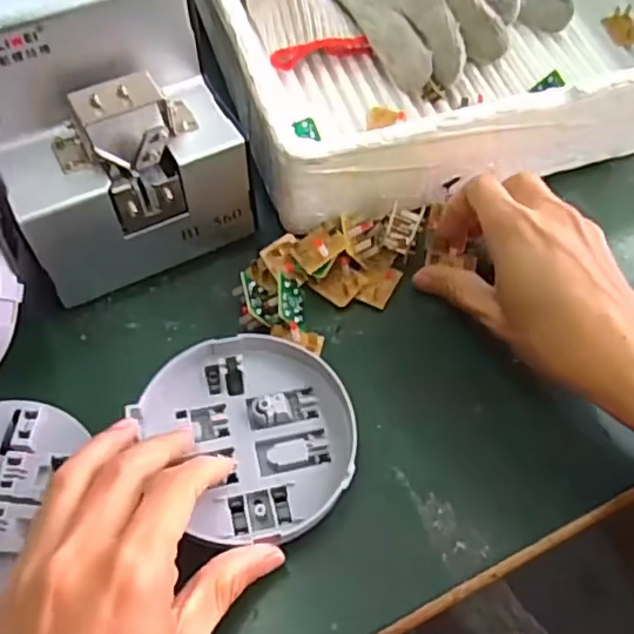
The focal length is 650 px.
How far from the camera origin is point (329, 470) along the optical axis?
31.2 cm

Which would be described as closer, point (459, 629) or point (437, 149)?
point (437, 149)

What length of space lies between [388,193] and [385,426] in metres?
0.143

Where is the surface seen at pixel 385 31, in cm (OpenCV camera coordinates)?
(4.7, -19.4, 44.3)

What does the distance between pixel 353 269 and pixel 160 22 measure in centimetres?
16.9

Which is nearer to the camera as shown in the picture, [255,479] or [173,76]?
[255,479]

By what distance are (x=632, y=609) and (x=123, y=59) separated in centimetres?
106.0

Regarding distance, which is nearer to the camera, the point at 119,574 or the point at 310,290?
the point at 119,574

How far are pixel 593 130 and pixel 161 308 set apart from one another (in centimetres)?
28.2

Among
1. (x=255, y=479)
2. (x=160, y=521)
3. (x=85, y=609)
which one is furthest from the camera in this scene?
(x=255, y=479)

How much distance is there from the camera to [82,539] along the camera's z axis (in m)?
0.230

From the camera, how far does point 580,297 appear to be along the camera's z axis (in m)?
0.298

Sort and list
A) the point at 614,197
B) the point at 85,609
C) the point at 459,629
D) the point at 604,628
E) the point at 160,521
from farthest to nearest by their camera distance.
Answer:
the point at 604,628 > the point at 459,629 > the point at 614,197 > the point at 160,521 > the point at 85,609

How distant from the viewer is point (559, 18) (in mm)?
469

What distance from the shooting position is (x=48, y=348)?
373 mm

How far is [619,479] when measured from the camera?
1.055 ft

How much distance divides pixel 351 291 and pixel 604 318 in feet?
0.454

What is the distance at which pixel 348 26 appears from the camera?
1.473 feet

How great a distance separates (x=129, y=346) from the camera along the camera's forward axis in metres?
0.367

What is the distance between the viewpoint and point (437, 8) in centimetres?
42.8

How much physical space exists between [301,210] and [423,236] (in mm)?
79

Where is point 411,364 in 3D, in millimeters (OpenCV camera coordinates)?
(51, 26, 354)

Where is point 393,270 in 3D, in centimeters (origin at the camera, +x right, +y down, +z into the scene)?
(4.6, -2.7, 38.6)
